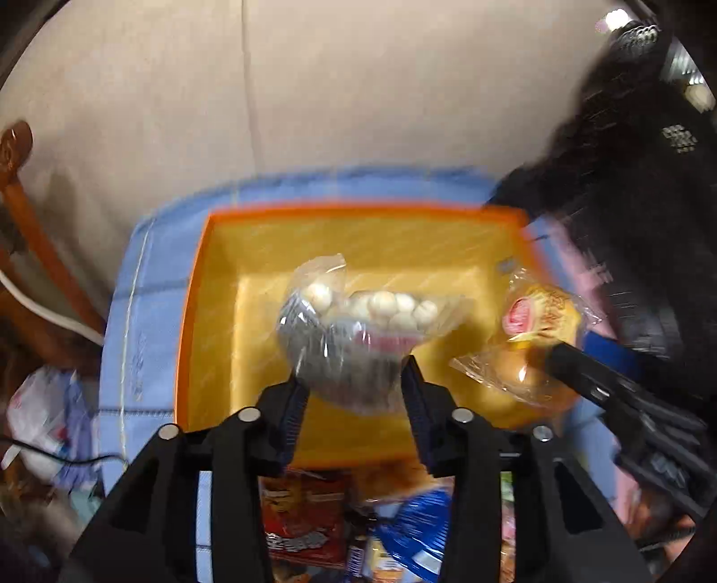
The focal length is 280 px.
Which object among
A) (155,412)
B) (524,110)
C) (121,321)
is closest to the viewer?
(155,412)

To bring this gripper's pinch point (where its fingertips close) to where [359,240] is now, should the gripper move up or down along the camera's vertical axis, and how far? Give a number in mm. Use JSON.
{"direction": "up", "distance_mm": 92}

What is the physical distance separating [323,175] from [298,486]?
15.67 inches

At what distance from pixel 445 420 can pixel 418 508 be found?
20.4cm

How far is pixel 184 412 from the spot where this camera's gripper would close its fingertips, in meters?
0.12

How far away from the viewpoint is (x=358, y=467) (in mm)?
207

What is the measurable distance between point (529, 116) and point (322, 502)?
58.1 centimetres

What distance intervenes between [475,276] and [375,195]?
184 mm

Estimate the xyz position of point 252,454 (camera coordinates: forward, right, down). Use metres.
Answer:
(0.063, -0.028, 0.043)

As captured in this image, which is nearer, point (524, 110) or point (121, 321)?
point (121, 321)

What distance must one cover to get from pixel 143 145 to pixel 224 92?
14.3 cm

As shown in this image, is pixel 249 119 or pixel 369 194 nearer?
pixel 249 119

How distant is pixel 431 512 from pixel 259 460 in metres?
0.23

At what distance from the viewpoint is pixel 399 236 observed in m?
0.28

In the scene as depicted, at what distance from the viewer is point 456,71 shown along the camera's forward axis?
0.25m

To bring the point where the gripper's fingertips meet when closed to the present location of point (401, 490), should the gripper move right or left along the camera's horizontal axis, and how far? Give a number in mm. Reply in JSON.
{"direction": "right", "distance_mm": 39}

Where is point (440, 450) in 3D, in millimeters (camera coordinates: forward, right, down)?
(64, 23, 42)

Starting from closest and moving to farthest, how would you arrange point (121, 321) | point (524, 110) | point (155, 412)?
point (155, 412), point (121, 321), point (524, 110)

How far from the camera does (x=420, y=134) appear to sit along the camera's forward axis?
13.66 inches

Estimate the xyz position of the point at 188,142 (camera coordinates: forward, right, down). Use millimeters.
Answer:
(281, -227, -208)

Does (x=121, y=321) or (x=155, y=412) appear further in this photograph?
(x=121, y=321)

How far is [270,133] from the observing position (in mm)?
309

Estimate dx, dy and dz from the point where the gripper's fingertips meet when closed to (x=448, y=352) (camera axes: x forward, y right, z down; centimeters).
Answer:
(15.3, 10.2, 2.7)

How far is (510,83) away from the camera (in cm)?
26.1

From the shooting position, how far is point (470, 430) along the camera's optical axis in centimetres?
6.6

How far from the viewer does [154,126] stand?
0.24 m

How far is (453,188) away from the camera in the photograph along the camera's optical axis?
0.41 meters
